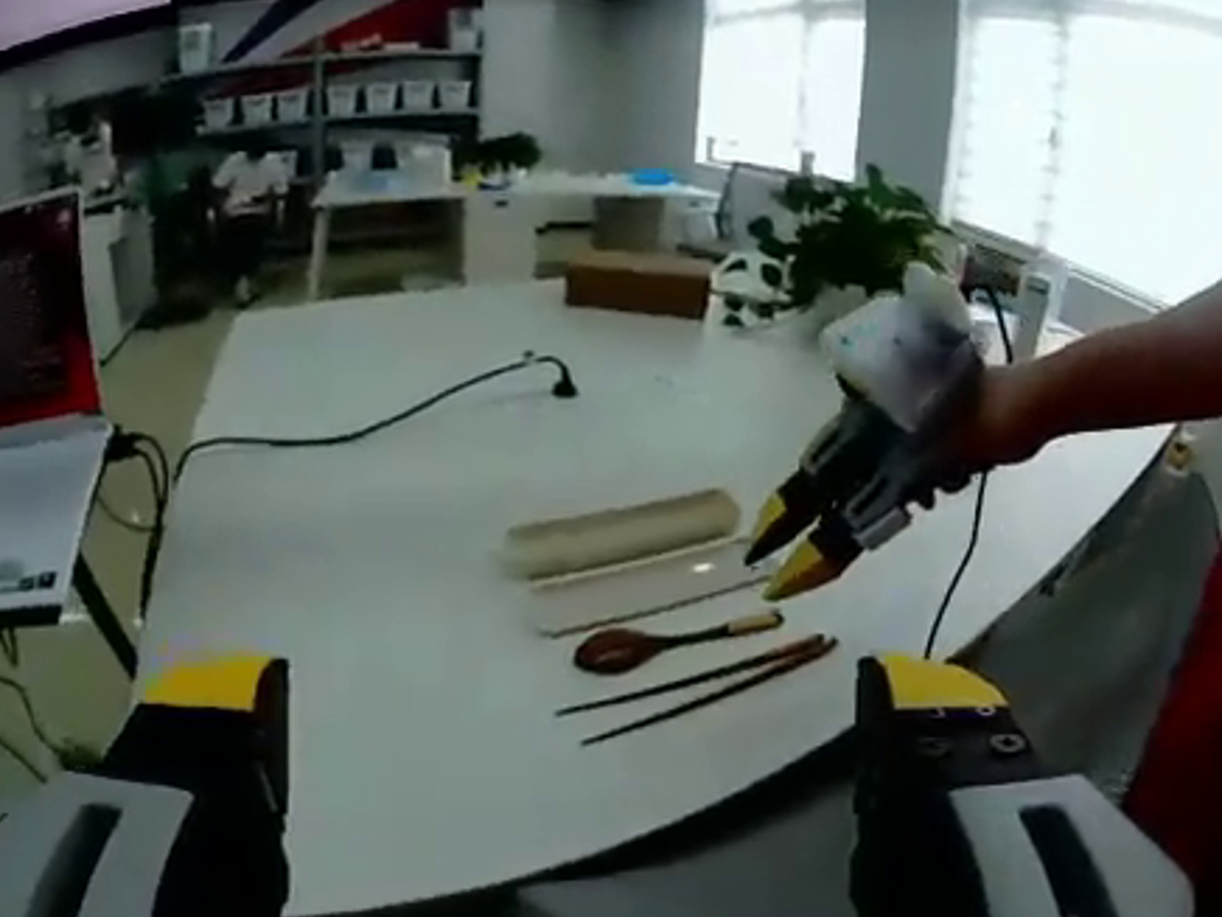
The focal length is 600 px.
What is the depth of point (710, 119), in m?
4.33
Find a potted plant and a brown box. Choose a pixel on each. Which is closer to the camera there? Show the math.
Potted plant: at (850, 248), depth ≈ 108.2 cm
Brown box: at (626, 281), depth ≈ 121.2 cm
Compare the depths: 108.2 < 121.2
Answer: potted plant
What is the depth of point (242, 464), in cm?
63.2
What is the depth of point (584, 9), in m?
5.37
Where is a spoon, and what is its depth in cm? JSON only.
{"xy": [612, 651], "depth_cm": 43.3}
